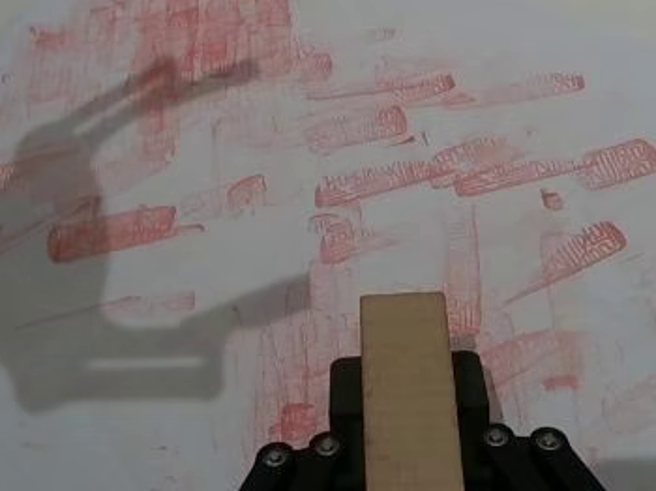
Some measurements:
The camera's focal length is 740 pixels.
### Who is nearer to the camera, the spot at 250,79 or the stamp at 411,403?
The stamp at 411,403.

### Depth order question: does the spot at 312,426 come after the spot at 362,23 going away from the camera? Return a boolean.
False

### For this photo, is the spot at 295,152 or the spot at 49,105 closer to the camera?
The spot at 295,152.

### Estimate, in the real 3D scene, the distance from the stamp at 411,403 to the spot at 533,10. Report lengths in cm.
11.3 centimetres.

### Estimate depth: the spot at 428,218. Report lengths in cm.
18.5 centimetres.

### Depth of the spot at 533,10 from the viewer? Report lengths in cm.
19.5 centimetres.

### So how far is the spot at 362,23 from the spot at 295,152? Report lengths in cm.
4.5 centimetres.

